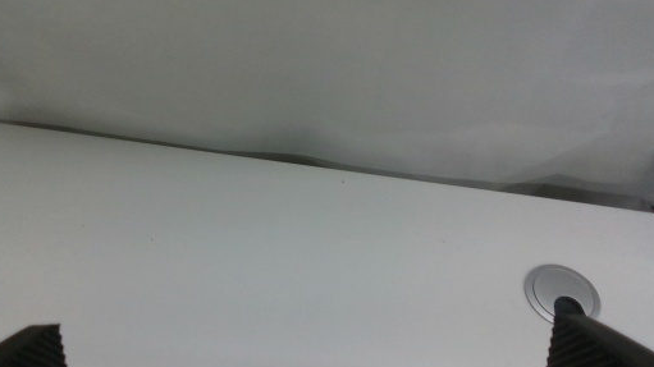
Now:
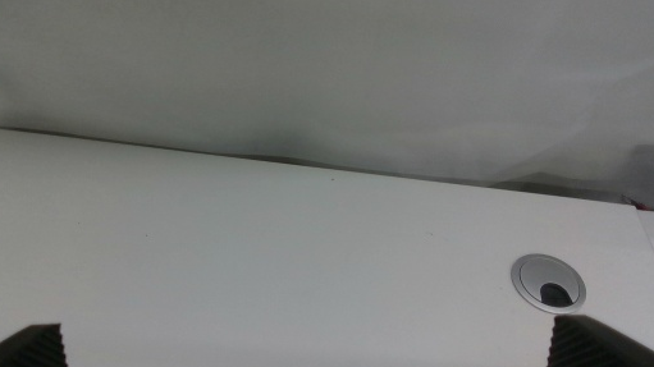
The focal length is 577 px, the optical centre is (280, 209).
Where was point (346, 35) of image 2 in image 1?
[359, 35]
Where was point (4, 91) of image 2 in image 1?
[7, 85]
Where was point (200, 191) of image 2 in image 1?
[206, 192]
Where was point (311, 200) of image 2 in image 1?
[320, 203]
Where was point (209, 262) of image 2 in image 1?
[214, 269]
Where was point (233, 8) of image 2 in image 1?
[242, 6]
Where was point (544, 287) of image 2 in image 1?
[558, 300]
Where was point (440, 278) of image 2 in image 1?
[451, 289]
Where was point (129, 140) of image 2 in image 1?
[135, 135]
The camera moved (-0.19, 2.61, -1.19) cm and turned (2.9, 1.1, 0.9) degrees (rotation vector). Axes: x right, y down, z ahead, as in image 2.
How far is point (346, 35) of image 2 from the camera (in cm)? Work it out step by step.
In image 1: (359, 35)
Lens distortion: small
Without the rotation = (359, 35) rotated by (-2.9, -1.1, -0.9) degrees = (344, 66)
Shift in y = 66 - 35 = 31 px
Pixels from centre = 66 - 209 = -143 px
Depth = (focal length * move down - pixels from centre * move ahead) / shift = (577 * 2.61 - (-143) * (-1.19)) / 31 = (1505.97 - 170.17) / 31 = 1335.8 / 31 = 43.1 cm
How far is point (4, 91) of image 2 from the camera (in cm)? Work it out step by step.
In image 1: (7, 85)
Lens distortion: small
Without the rotation = (7, 85) rotated by (-2.9, -1.1, -0.9) degrees = (-6, 119)
Shift in y = 119 - 91 = 28 px
Pixels from centre = 119 - 209 = -90 px
Depth = (focal length * move down - pixels from centre * move ahead) / shift = (577 * 2.61 - (-90) * (-1.19)) / 28 = (1505.97 - 107.1) / 28 = 1398.87 / 28 = 50.0 cm
